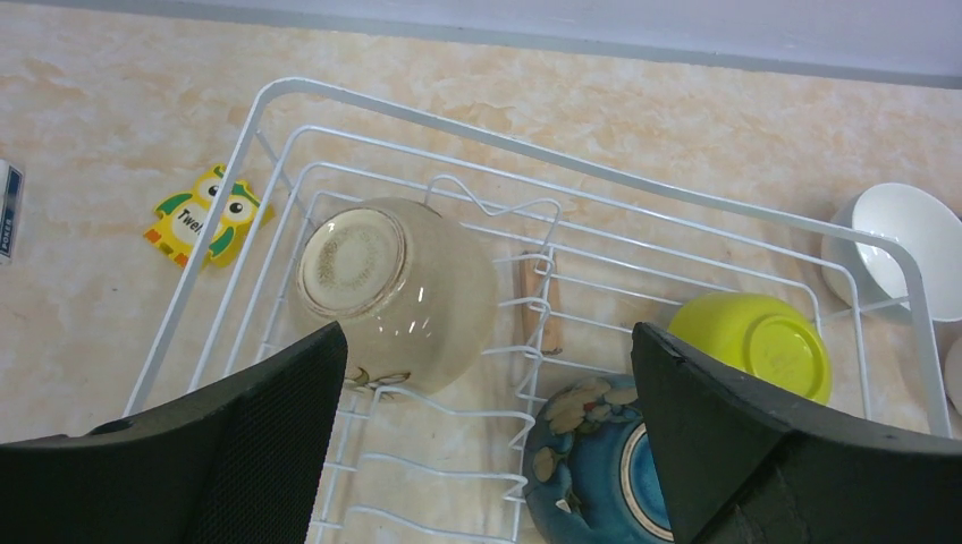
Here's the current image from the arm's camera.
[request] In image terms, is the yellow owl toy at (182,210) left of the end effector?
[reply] Yes.
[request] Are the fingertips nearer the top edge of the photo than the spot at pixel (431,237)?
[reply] No.
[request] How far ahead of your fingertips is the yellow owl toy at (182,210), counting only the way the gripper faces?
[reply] 15 centimeters.
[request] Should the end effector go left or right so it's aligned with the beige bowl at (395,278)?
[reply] Left.
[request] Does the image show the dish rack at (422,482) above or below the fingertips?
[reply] Below.
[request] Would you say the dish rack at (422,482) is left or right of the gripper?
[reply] Left.
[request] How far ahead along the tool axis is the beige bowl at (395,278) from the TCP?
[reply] 5 centimeters.
